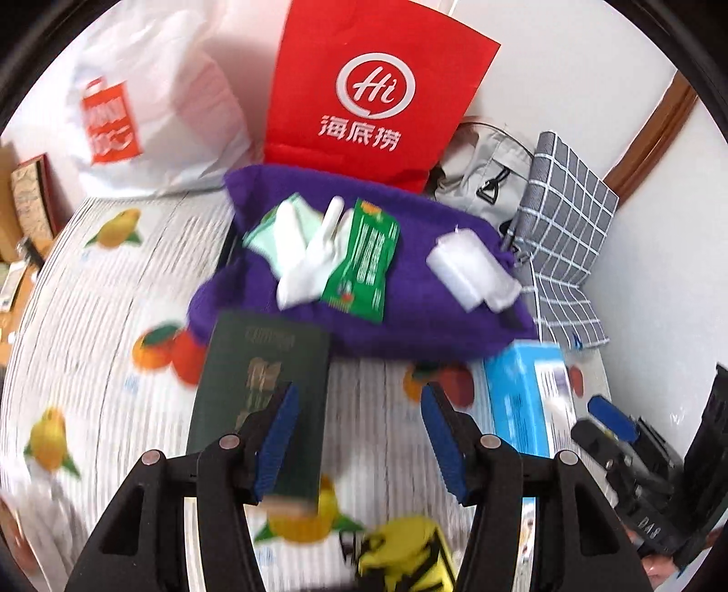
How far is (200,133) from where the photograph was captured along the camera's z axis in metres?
0.21

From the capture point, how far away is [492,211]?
14.43 inches

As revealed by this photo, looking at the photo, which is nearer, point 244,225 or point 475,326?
point 244,225

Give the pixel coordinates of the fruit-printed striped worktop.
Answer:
(114, 292)

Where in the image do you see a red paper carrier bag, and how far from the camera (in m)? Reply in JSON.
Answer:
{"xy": [373, 82], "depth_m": 0.224}

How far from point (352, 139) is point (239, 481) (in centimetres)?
34.7

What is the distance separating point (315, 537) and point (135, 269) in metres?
0.29

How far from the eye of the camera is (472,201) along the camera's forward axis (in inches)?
14.37

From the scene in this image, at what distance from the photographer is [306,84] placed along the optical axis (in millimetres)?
223

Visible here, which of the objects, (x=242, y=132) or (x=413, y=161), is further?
(x=413, y=161)

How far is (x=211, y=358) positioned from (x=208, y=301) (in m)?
0.06

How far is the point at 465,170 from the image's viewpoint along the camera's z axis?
1.141 feet

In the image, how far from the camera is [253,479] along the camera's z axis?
6.3 cm

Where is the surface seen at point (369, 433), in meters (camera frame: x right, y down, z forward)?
(0.008, 0.097, 0.218)

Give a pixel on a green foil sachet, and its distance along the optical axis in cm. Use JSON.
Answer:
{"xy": [364, 264], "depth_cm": 25.5}

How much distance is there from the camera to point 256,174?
27.3 centimetres

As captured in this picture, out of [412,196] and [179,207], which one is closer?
[179,207]

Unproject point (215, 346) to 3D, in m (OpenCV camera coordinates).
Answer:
(-0.088, 0.018, 0.153)

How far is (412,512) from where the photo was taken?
7.51 inches

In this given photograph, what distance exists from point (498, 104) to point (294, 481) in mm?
559

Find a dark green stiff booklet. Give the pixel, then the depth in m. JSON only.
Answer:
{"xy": [264, 387], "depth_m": 0.150}
